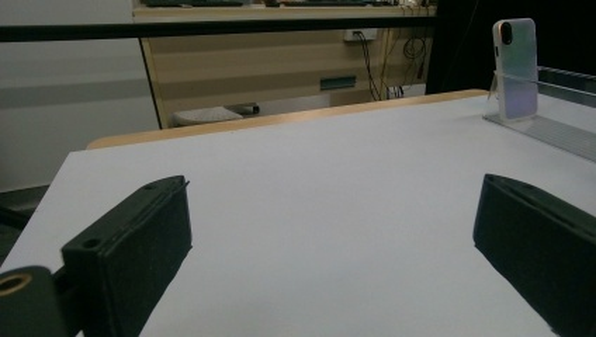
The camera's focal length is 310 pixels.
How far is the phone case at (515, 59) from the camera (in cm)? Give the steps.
Physical size: about 14.6 cm
Edge pixels: (513, 20), (519, 118)
Apparent size = sqrt((519 - 513)^2 + (118 - 20)^2) = 98 px
Depth = focal length * physical size / apparent size = 310 * 14.6 / 98 = 46.2 cm
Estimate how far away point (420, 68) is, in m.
1.759
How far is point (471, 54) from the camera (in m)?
1.353
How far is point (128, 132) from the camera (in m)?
1.349
